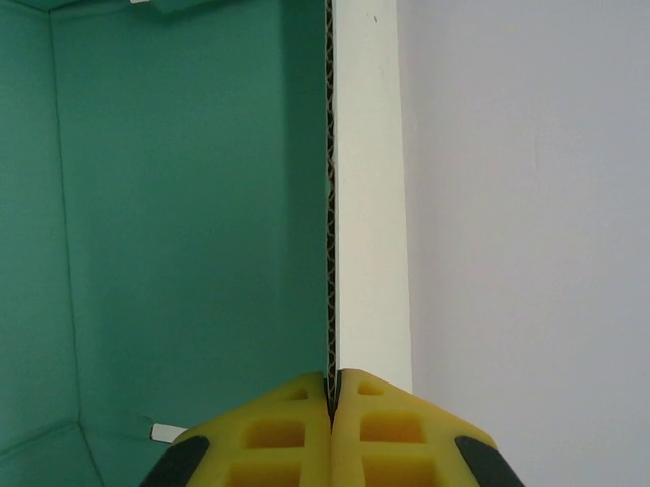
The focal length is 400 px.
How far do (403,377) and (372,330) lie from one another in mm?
110

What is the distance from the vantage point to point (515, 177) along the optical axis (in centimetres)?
38.4

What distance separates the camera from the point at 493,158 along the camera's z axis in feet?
1.29

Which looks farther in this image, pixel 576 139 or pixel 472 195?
pixel 472 195

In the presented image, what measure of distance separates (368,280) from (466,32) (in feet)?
0.85

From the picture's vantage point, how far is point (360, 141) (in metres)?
0.33

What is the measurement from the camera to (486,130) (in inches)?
15.39

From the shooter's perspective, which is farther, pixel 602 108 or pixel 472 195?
pixel 472 195

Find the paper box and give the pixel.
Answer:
(184, 203)

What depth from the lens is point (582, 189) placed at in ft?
1.16

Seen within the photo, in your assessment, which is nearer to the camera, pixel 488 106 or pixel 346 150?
pixel 346 150

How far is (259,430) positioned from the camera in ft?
0.23

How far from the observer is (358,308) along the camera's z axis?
1.107ft

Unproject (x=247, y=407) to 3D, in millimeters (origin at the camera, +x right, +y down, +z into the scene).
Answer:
(-15, 31, 74)

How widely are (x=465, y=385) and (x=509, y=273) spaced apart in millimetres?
135

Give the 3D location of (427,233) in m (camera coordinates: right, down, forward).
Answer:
(0.111, -0.010, 0.440)

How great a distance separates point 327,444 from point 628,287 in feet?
1.25

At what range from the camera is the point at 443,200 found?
16.73 inches
